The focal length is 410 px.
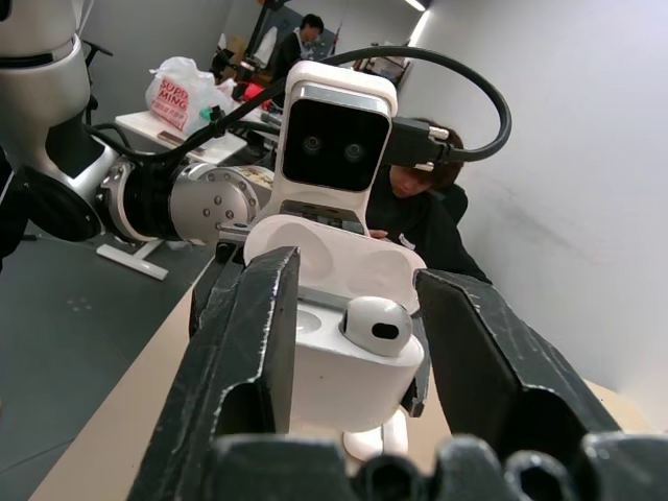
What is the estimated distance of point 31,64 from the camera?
0.217 m

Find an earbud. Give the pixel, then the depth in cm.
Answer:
(375,326), 11.0 cm

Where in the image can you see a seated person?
(424, 214)

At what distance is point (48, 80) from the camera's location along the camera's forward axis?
0.225m

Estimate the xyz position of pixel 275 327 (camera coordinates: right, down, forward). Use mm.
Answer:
(-8, 12, 64)

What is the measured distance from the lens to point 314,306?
0.129 m

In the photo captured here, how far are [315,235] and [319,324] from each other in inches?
1.76

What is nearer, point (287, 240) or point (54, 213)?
point (287, 240)

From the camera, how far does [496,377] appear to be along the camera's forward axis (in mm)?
64

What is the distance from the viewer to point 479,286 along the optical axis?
0.079 meters

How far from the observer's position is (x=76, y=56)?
0.236 m

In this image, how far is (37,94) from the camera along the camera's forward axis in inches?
8.90

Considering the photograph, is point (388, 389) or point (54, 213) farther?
point (54, 213)

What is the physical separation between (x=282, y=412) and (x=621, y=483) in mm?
45

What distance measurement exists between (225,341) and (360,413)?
69 millimetres

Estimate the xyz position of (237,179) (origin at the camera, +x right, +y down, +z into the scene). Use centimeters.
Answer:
(-6.0, -4.6, 26.8)

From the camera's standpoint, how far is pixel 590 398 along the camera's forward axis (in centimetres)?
6.1

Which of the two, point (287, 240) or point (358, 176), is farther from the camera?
point (358, 176)

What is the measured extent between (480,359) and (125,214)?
284mm
